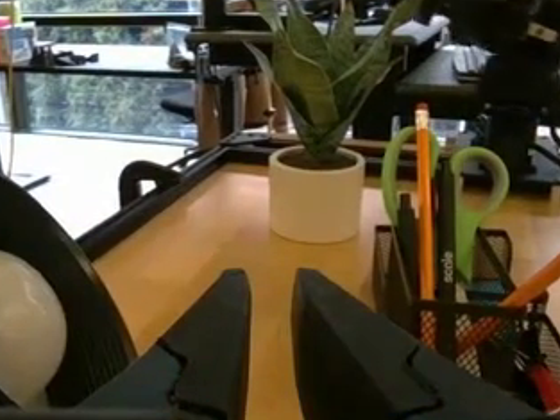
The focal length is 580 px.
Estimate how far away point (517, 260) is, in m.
0.531
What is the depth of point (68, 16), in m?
3.405
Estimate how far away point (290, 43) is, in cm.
50.8
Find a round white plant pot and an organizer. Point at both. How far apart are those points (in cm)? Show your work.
Round white plant pot: at (313, 193), depth ≈ 55.7 cm
Organizer: at (437, 322), depth ≈ 28.2 cm
Offset in the image plane ≈ 6.6 cm
Depth offset = 55.7 - 28.2 = 27.5 cm
Distance = √(offset in the image plane² + depth offset²) = √(6.6² + 27.5²) = 28.3 cm
